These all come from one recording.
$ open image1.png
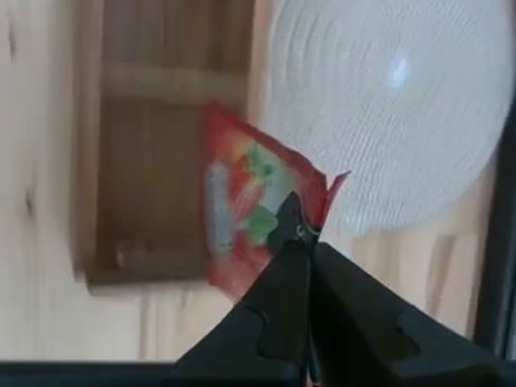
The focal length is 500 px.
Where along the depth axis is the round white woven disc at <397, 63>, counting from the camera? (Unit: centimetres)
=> 29.3 cm
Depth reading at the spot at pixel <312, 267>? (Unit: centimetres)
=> 9.3 cm
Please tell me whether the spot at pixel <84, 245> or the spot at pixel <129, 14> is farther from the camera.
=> The spot at pixel <129, 14>
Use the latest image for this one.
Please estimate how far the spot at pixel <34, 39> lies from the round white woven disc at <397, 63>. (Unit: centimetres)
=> 19.8 cm
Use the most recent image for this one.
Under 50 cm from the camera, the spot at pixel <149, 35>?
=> Yes
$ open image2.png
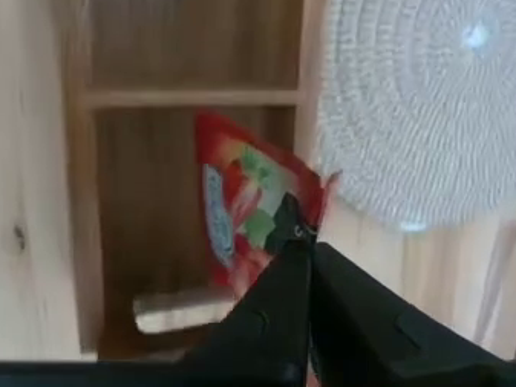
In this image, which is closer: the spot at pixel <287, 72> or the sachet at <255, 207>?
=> The sachet at <255, 207>
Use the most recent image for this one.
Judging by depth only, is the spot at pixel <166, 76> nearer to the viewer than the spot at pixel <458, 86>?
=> Yes
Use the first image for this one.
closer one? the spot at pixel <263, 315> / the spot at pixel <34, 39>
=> The spot at pixel <263, 315>
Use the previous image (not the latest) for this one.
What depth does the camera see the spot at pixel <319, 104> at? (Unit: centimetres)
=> 27.7 cm
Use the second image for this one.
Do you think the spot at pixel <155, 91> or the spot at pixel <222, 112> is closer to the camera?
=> The spot at pixel <155, 91>
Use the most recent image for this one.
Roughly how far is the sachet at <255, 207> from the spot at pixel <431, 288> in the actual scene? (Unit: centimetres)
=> 19.4 cm
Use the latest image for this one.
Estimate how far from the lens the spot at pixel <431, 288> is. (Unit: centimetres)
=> 29.0 cm
